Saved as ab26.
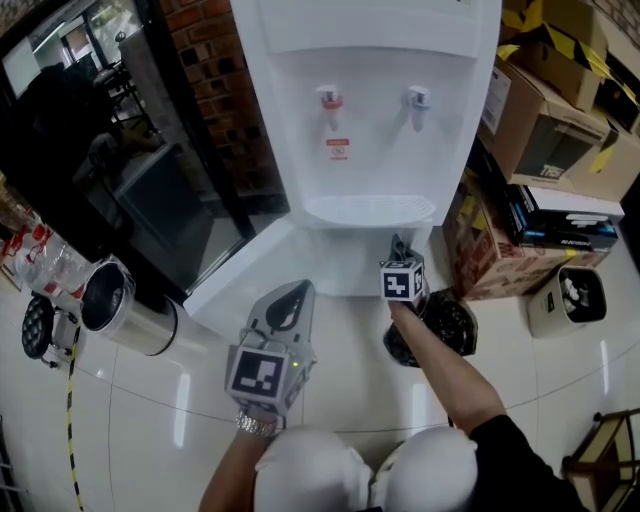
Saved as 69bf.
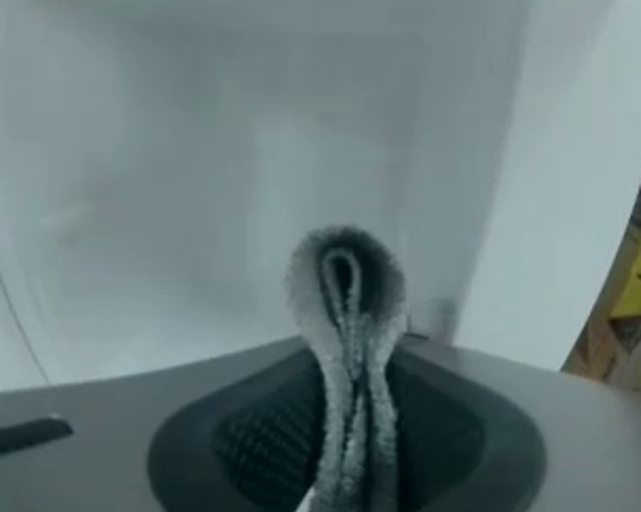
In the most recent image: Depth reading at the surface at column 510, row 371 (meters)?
Approximately 0.075 m.
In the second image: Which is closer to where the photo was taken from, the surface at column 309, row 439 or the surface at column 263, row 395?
The surface at column 263, row 395.
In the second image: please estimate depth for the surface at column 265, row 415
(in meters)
Approximately 0.077 m.
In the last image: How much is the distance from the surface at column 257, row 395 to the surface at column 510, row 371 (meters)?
Approximately 0.062 m.
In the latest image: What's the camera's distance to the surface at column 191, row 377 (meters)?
Approximately 0.078 m.
